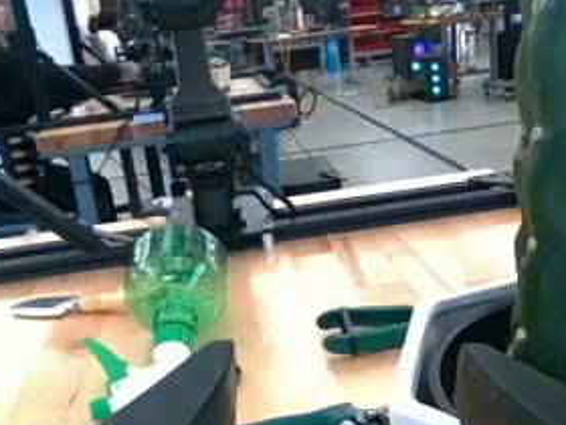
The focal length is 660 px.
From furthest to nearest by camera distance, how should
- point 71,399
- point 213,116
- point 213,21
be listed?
point 213,116
point 213,21
point 71,399

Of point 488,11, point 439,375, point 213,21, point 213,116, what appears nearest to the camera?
point 439,375

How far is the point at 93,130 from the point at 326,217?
136.1 centimetres

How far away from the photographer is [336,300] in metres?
0.585

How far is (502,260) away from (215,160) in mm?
321

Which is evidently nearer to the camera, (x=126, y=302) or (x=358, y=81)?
(x=126, y=302)

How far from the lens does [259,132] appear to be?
2087mm

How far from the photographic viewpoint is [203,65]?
698 millimetres

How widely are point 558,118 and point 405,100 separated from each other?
5631 millimetres

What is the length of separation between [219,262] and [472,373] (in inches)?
18.13

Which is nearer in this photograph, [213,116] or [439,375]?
[439,375]

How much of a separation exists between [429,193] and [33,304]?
0.484 metres

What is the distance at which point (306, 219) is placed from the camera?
783 mm

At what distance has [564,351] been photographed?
18.4 cm

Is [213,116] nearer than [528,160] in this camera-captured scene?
No

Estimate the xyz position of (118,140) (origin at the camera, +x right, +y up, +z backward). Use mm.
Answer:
(-490, 211, -1984)

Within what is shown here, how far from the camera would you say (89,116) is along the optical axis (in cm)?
208.1

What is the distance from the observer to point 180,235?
556 millimetres

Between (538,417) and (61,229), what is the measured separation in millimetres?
724

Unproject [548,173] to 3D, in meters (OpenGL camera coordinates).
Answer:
(0.069, 0.010, -0.169)

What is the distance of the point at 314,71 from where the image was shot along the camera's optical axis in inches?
220.84

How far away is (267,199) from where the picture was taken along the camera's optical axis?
0.820 meters

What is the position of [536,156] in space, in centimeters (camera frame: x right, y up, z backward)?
(6.6, 1.4, -17.0)
